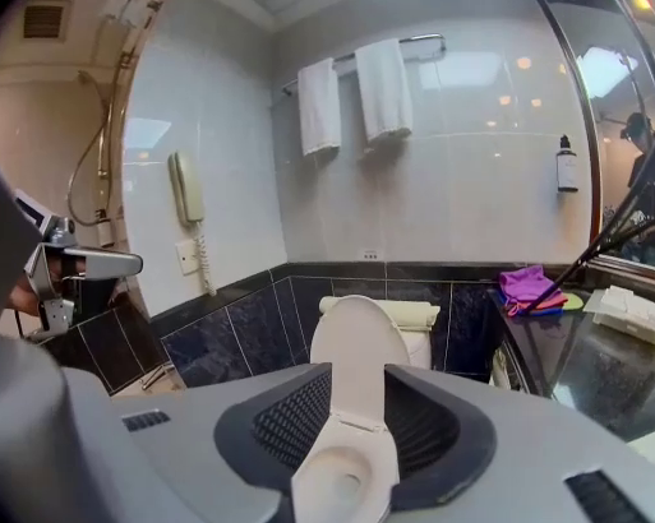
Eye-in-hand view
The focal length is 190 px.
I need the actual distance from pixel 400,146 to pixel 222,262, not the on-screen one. About 695 millimeters.
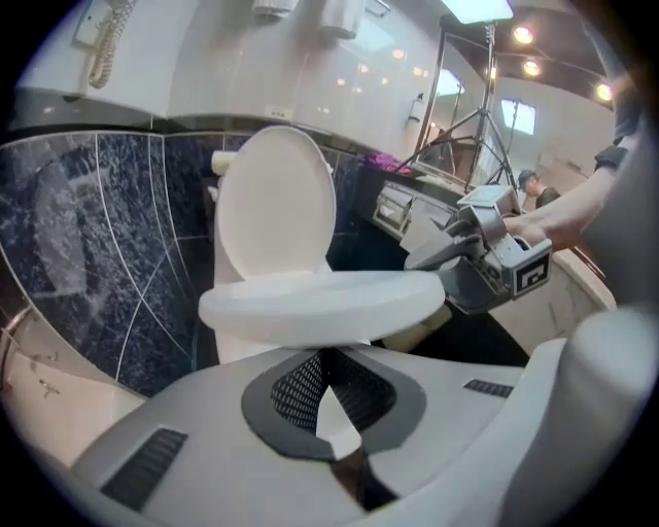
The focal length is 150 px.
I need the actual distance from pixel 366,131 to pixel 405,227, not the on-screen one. About 489 millimeters.
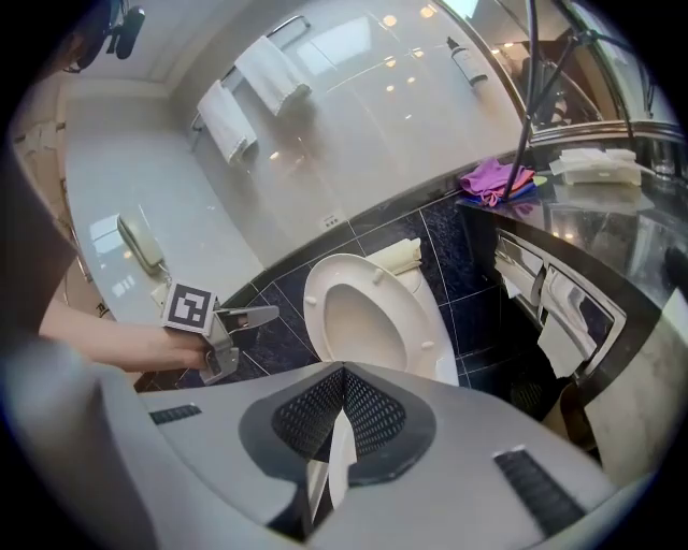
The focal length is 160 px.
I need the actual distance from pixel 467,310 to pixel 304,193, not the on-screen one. About 807 millimeters.
